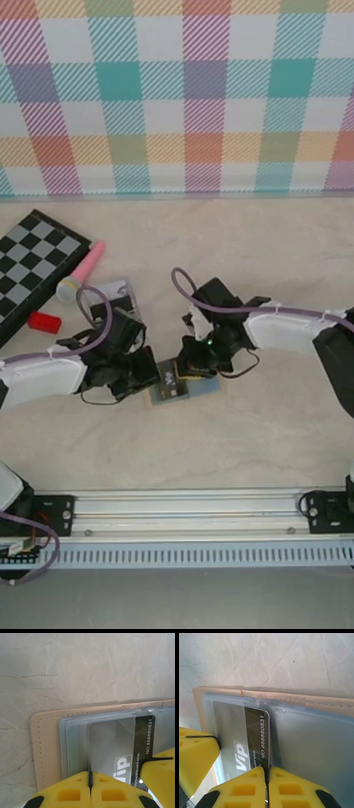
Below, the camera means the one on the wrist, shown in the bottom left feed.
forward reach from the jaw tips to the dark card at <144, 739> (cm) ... 2.6
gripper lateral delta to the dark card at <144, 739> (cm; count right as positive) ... 4.0
